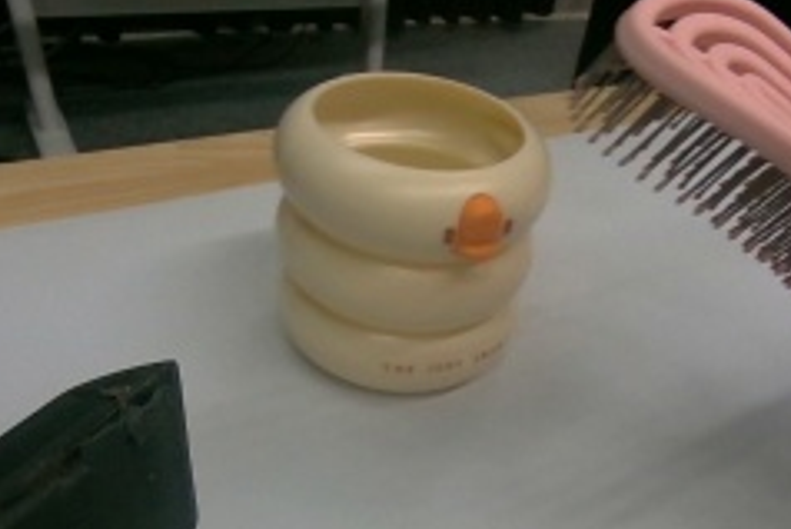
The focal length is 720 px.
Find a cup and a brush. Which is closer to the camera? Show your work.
Cup: at (410, 237), depth ≈ 24.1 cm
Brush: at (776, 151), depth ≈ 16.4 cm
Comparison: 16.4 < 24.1
Closer: brush
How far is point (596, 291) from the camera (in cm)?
37.5
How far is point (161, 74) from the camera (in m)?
1.84
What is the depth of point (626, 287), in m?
0.38
